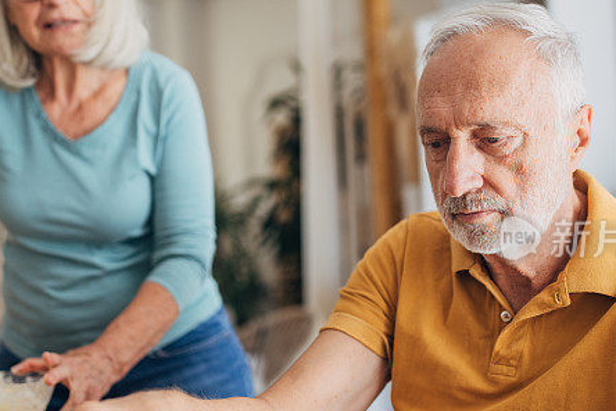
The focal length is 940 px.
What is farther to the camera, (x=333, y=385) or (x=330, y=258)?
(x=330, y=258)

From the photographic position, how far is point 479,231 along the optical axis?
1199 mm

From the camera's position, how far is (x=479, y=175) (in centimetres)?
118

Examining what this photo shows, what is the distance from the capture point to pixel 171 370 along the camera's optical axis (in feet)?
5.21

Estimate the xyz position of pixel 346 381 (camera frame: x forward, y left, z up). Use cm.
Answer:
(130, -5, -24)

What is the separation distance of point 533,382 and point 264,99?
17.4 feet

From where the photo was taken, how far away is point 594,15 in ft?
11.3

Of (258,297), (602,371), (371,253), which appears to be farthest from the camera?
(258,297)

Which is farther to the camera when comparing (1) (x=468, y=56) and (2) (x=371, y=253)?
(2) (x=371, y=253)

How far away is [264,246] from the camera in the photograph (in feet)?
18.9

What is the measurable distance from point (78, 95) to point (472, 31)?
0.78m

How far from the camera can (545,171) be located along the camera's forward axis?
3.92ft

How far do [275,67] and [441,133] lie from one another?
5180 millimetres

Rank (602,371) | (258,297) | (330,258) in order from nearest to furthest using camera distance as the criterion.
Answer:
(602,371), (330,258), (258,297)

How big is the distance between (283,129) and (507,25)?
430 cm

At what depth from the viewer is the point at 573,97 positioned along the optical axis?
121 cm

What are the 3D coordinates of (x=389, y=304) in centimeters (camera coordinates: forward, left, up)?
(136, -12, -14)

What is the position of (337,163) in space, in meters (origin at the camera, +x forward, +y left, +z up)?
(4.80, -0.15, 0.21)

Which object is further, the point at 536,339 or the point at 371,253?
the point at 371,253

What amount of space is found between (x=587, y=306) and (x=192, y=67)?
19.7 ft

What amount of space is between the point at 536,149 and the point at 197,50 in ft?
19.6

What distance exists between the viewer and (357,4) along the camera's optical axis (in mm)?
5261

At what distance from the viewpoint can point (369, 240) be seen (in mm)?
4711
